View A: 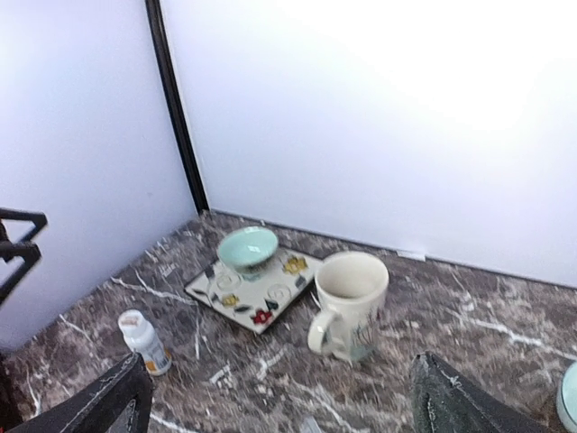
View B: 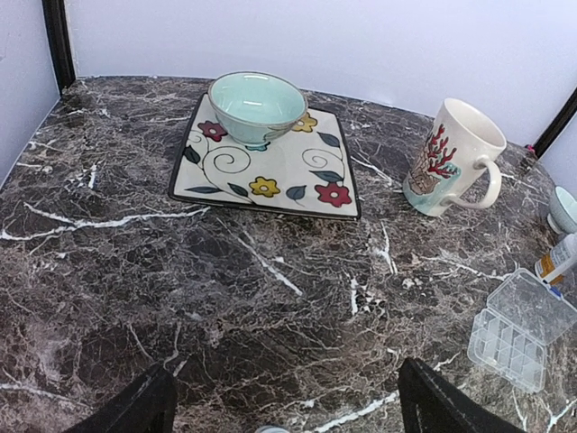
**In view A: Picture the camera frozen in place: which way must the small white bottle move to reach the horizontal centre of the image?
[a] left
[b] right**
b

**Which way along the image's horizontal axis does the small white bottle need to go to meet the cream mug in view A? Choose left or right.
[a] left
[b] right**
b

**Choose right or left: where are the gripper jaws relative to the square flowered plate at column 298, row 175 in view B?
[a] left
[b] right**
a

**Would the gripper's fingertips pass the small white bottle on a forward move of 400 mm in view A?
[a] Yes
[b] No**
a

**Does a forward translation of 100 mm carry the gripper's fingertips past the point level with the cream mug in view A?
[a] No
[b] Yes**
a

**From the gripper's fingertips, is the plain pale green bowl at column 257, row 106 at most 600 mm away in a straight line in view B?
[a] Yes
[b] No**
a

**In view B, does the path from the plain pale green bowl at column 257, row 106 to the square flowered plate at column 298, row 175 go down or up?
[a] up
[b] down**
b

